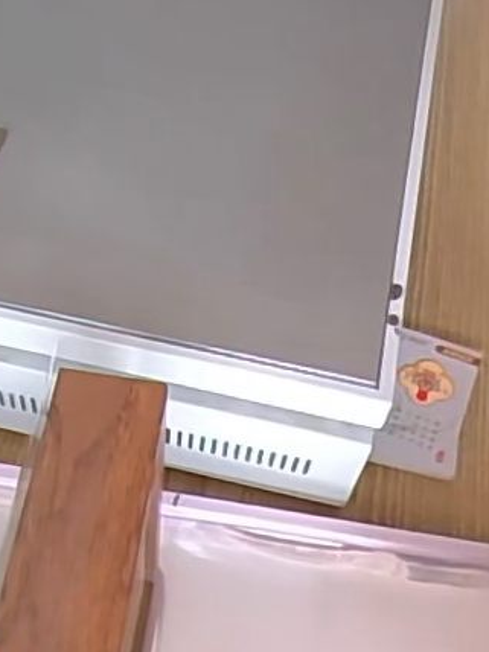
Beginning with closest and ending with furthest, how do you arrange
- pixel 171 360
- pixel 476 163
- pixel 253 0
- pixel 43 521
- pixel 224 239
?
pixel 43 521
pixel 171 360
pixel 224 239
pixel 253 0
pixel 476 163

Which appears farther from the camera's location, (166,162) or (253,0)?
(253,0)

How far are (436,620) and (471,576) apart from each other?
33 millimetres

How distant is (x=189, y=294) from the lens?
0.49 m

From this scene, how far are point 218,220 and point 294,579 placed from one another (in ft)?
0.70

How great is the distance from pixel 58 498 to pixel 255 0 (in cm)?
40.4

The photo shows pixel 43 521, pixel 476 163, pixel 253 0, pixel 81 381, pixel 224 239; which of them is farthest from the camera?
pixel 476 163

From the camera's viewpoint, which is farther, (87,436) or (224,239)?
(224,239)

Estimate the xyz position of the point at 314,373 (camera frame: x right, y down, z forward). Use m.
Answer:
(0.035, 0.025, 0.449)

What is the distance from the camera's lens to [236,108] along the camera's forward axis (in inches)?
21.51

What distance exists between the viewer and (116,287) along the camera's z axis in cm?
48.5

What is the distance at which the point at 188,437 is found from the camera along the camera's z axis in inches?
20.30

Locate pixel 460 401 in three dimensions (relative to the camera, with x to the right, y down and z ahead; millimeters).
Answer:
(142, 51, 591)

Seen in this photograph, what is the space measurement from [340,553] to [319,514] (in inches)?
1.10

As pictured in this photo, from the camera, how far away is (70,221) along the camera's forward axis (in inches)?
19.63

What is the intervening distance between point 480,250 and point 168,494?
0.32 meters

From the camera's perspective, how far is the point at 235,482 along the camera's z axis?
544mm

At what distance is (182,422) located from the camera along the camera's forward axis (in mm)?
503

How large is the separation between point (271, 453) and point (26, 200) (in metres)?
0.20

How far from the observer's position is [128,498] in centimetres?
31.6

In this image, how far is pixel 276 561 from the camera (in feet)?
1.66

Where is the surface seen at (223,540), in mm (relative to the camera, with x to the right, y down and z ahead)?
(-13, 127, 509)

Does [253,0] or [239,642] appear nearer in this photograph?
[239,642]
